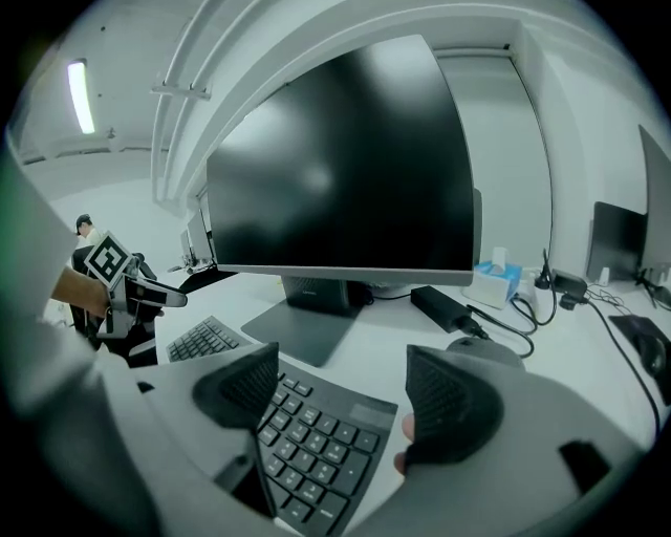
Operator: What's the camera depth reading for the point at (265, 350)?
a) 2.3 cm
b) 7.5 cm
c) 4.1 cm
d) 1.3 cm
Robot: b
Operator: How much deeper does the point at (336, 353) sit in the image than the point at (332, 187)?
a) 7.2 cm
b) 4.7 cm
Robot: b
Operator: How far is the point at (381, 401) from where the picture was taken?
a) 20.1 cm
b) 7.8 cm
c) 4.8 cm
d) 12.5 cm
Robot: d
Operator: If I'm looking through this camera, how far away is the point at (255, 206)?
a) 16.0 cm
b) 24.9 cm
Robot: b
